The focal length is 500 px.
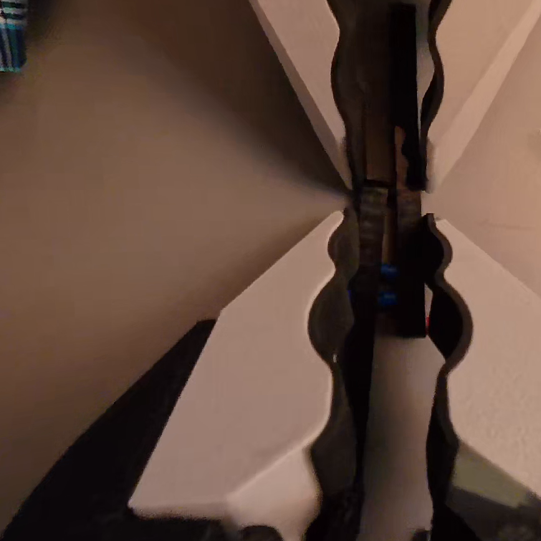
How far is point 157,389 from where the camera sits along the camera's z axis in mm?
86

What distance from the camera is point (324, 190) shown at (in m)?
0.15

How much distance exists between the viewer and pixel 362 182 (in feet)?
0.49

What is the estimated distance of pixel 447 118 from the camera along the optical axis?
0.12 m

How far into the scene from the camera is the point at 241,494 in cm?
6.7

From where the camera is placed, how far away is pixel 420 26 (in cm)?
15.4

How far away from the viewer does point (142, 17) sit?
17.0cm
